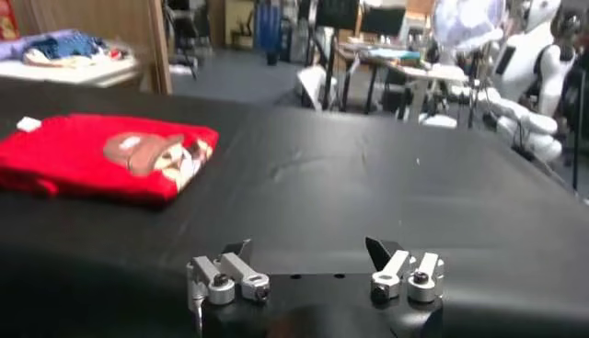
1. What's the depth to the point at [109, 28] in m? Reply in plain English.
The point at [109, 28] is at a depth of 1.46 meters.
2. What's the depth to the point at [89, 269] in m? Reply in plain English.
The point at [89, 269] is at a depth of 0.28 meters.
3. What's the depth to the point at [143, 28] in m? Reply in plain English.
The point at [143, 28] is at a depth of 1.48 meters.
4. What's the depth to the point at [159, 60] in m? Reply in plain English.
The point at [159, 60] is at a depth of 1.54 meters.
